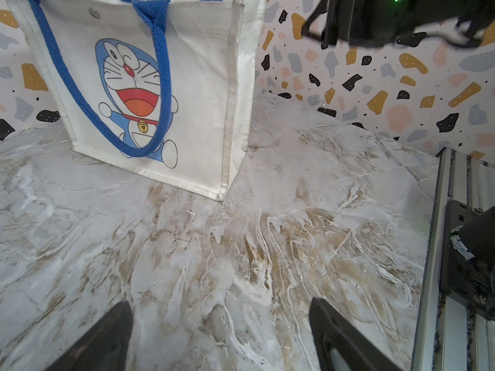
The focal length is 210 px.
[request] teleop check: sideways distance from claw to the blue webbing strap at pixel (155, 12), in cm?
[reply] Left: 6.2 cm
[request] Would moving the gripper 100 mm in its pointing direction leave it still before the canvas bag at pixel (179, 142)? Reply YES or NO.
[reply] YES
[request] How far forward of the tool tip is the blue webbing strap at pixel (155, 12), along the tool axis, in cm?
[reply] ~17.8 cm
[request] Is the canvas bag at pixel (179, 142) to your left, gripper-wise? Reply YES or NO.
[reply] YES
